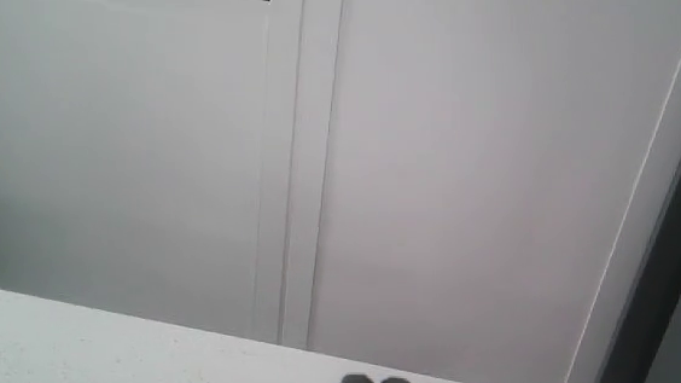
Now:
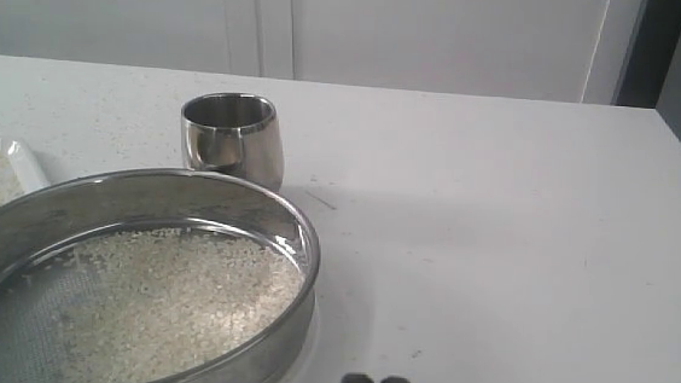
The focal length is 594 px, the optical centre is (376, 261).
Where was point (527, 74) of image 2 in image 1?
[529, 323]
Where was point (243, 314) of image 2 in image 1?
out of view
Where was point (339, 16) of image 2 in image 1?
[360, 256]
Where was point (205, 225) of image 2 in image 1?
out of view
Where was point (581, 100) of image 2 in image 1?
[579, 352]
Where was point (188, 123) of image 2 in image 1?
out of view
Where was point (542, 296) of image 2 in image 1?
out of view
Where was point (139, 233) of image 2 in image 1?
out of view
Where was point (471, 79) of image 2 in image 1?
[477, 320]
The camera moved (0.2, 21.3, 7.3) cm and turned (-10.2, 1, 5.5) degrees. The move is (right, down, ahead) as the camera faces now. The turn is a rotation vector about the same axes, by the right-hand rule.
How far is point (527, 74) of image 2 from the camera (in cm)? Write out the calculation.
Match in image 1: (529, 323)
Lens distortion: small
With the camera's turn undone = (529, 323) rotated by (10.2, -1, -5.5) degrees = (518, 203)
Parallax in y = 203 - 74 = 129 px
Pixels from centre = 203 - 261 = -58 px
Depth = (focal length * move down - pixels from centre * move ahead) / parallax = (594 * 21.3 - (-58) * 7.3) / 129 = (12652.2 - (-423.4)) / 129 = 13075.6 / 129 = 101.4 cm
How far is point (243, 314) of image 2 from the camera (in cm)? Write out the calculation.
Match in image 1: out of view, so can't triangulate
Estimated depth ≈ 37.1 cm
